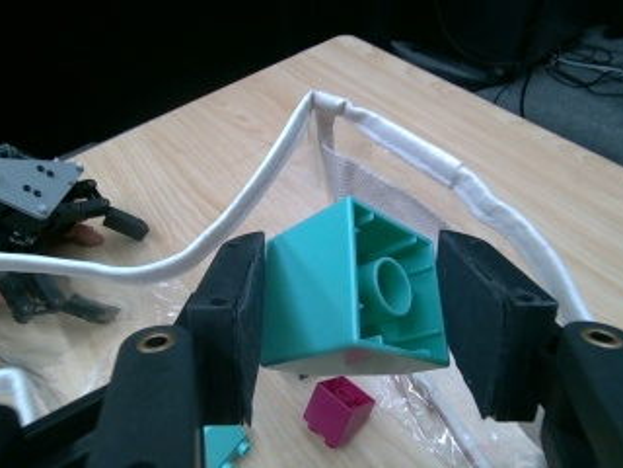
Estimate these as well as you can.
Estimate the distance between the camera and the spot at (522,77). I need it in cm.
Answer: 169.6
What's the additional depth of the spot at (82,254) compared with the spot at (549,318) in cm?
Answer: 35.2
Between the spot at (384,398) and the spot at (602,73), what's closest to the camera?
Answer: spot at (384,398)
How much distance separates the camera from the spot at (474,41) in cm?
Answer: 159.2
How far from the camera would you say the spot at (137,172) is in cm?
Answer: 49.3
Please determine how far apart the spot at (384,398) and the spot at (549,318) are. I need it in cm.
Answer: 26.0
